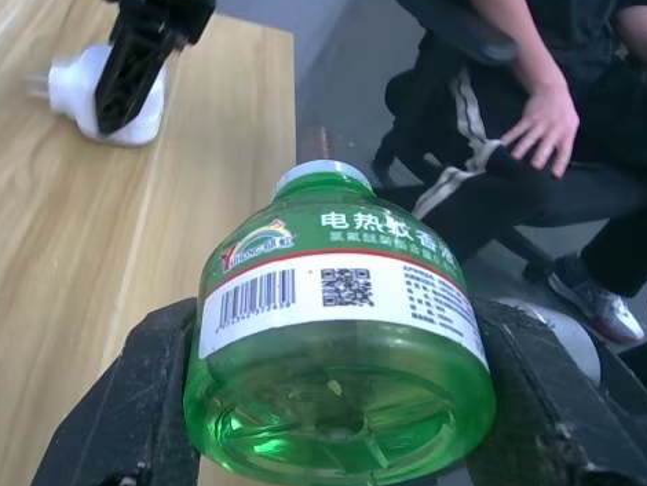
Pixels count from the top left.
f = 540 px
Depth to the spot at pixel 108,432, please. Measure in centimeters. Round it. About 6 cm.
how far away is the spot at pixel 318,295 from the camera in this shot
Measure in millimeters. Estimated at 65 mm.
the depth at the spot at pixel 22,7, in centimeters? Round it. 43 cm.
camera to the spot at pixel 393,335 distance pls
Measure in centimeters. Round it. About 6 cm.
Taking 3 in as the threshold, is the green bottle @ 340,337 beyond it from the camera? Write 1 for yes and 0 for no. 0
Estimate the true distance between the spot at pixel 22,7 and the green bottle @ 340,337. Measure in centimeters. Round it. roughly 49 cm
